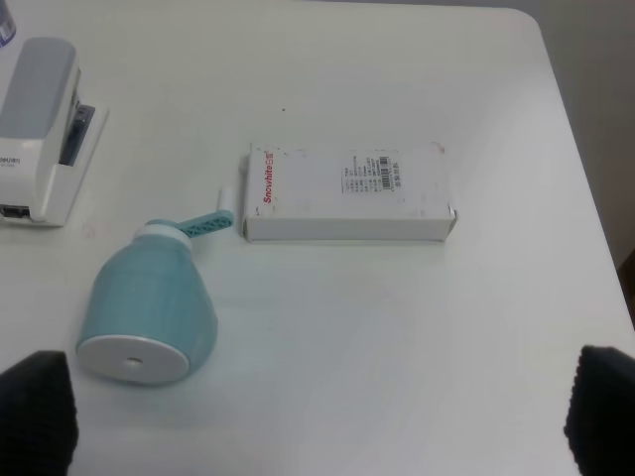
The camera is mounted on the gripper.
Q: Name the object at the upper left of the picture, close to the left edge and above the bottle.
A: It is a grey and white stapler.
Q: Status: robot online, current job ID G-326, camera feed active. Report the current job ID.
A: The current job ID is G-326.
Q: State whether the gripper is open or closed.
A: The gripper is open, with its two black fingers far apart.
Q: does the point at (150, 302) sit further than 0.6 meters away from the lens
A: no
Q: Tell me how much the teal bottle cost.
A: Can't tell from the photo.
